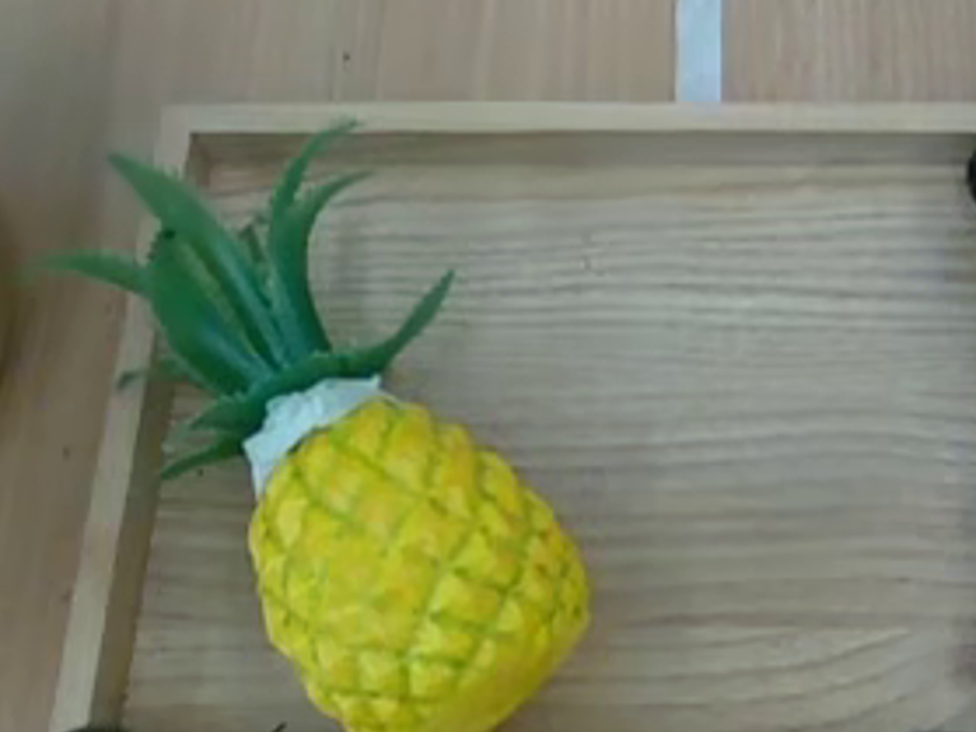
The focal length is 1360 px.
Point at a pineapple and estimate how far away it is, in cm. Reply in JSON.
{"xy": [421, 576], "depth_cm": 24.2}
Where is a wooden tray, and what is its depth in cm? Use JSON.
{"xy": [739, 330], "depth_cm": 31.9}
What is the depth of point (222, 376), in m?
0.269
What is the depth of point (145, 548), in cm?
30.4
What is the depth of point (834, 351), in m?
0.316
